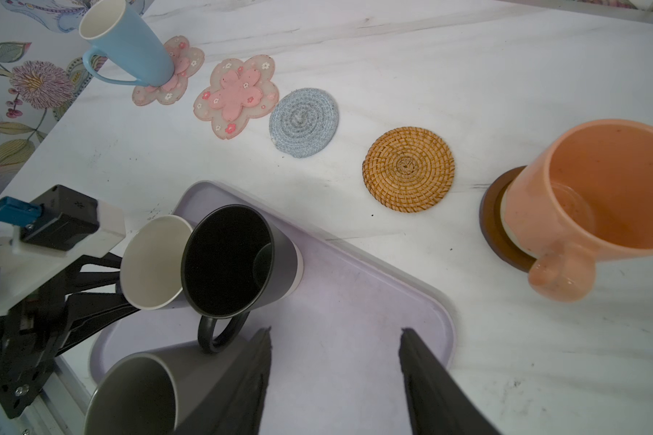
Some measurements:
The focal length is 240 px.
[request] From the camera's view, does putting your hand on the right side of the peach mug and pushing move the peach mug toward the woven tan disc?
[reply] yes
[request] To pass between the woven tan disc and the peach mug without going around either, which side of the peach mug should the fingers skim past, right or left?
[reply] left
